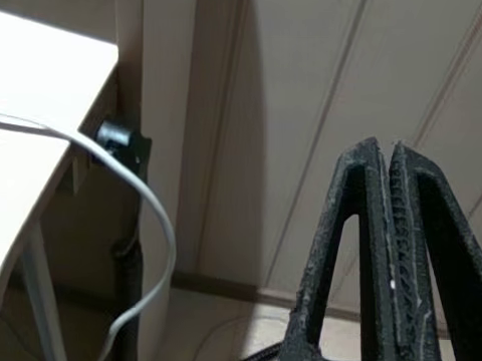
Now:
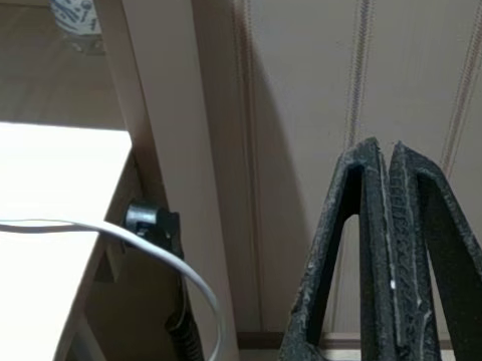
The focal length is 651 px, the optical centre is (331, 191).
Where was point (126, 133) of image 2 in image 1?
[114, 47]
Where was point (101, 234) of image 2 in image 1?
[72, 144]
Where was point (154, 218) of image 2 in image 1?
[126, 139]
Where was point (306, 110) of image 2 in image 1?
[291, 63]
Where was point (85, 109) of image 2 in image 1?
[74, 13]
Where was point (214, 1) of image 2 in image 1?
out of view
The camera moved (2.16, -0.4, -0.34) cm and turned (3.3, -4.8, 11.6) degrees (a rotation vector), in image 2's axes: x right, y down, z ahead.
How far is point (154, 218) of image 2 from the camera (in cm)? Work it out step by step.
Same point in image 1: (126, 139)
Lens distortion: small
With the camera's turn undone = (126, 139) rotated by (-3.3, 4.8, -11.6) degrees = (182, 213)
Parallax in x = 182 - 154 = 28 px
Pixels from centre = 182 - 331 = -149 px
Depth = (focal length × move right - pixels from centre × move ahead) / parallax = (651 × 2.16 - (-149) × (-0.34)) / 28 = (1406.16 - 50.66) / 28 = 1355.5 / 28 = 48.4 cm
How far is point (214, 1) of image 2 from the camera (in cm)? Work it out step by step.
Same point in image 1: out of view, so can't triangulate
Depth ≈ 65.0 cm
